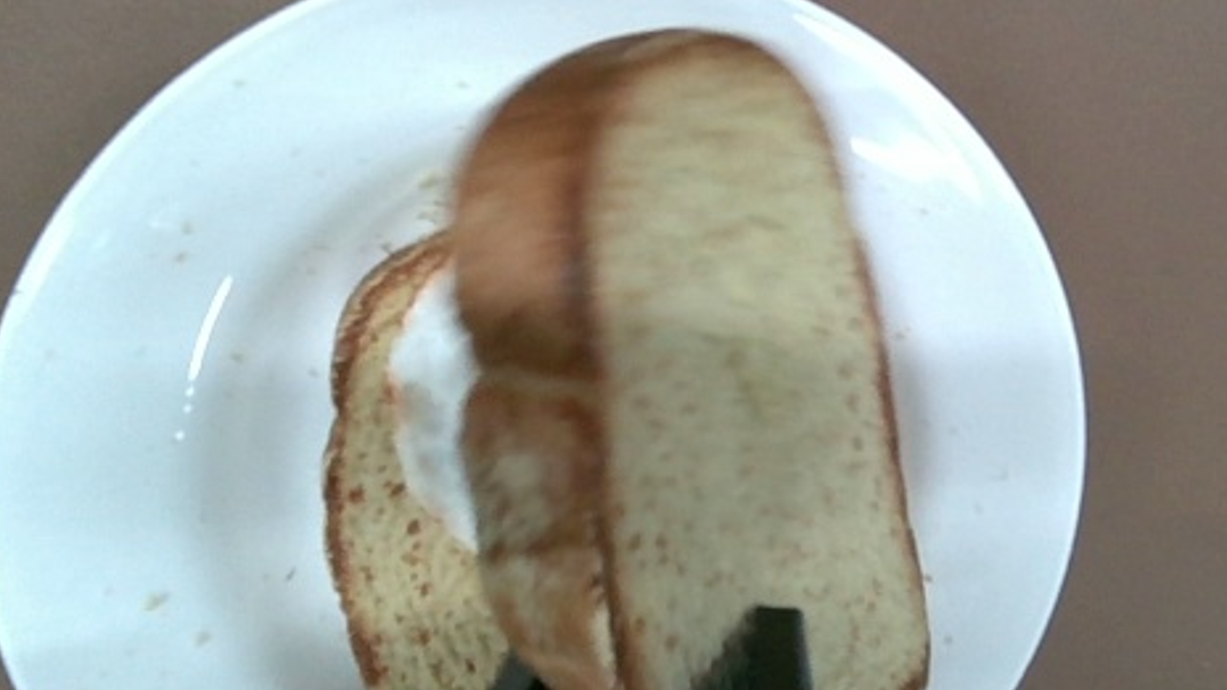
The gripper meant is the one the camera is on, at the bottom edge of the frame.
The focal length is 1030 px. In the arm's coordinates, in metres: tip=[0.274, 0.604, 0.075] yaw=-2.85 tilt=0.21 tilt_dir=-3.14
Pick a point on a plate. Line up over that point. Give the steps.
Plate: at (157, 389)
Where the gripper would land: (669, 672)
Error right in the image ≈ -0.090 m
Error up in the image ≈ 0.037 m
Image right, in the arm's axes = (cos(yaw), sin(yaw)) = (cos(-2.85), sin(-2.85)) = (-0.958, -0.287)
Image up, in the arm's axes = (-sin(yaw), cos(yaw)) = (0.287, -0.958)
Move = error right * image right + error up * image up = -0.090 * (-0.958, -0.287) + 0.037 * (0.287, -0.958) = (0.097, -0.010) m
New position = tip + move = (0.274, 0.604) + (0.097, -0.010) = (0.371, 0.594) m
Distance to move = sqrt(0.097^2 + (-0.010)^2) = 0.098 m
Lined up before moving (within 0.02 m)? 0.098 >= 0.02, so no
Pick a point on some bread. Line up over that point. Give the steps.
Bread: at (680, 448)
Where the gripper would land: (669, 672)
Error right in the image ≈ 0.001 m
Error up in the image ≈ 0.042 m
Image right, in the arm's axes = (cos(yaw), sin(yaw)) = (cos(-2.85), sin(-2.85)) = (-0.958, -0.287)
Image up, in the arm's axes = (-sin(yaw), cos(yaw)) = (0.287, -0.958)
Move = error right * image right + error up * image up = 0.001 * (-0.958, -0.287) + 0.042 * (0.287, -0.958) = (0.011, -0.041) m
New position = tip + move = (0.274, 0.604) + (0.011, -0.041) = (0.285, 0.563) m
Distance to move = sqrt(0.011^2 + (-0.041)^2) = 0.042 m
Lined up before moving (within 0.02 m)? 0.042 >= 0.02, so no
